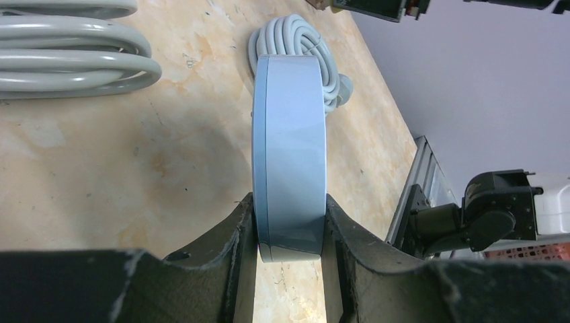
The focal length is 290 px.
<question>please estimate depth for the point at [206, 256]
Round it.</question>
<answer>7cm.</answer>
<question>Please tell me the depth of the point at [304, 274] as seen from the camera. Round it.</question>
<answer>24cm.</answer>
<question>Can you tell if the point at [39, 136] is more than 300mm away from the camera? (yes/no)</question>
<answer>No.</answer>
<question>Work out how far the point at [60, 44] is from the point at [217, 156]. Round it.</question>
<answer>11cm.</answer>
